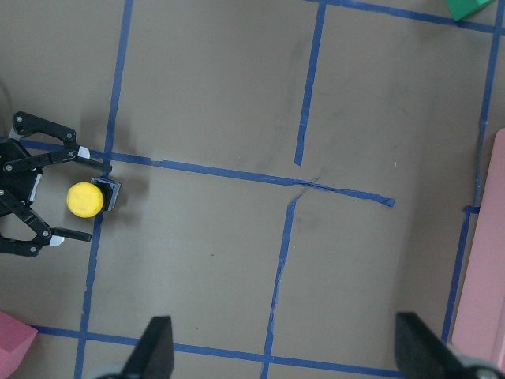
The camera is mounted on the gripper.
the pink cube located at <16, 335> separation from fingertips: 43 cm
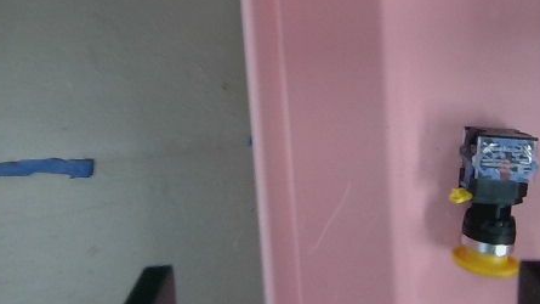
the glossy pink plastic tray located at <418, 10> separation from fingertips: 20 cm
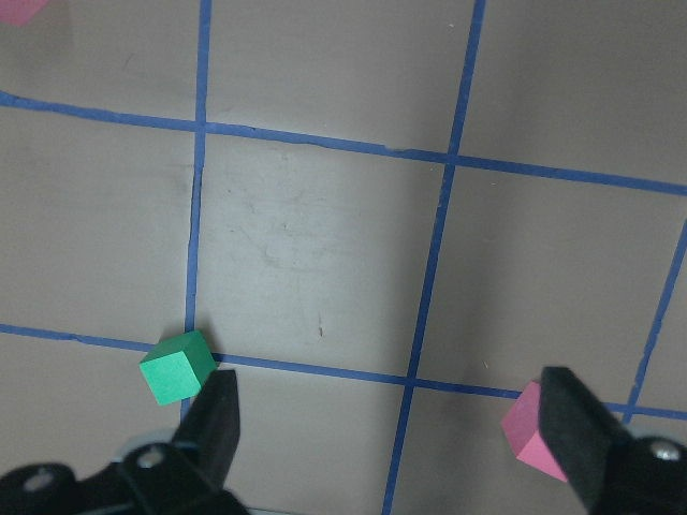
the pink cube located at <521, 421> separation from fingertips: 41 cm
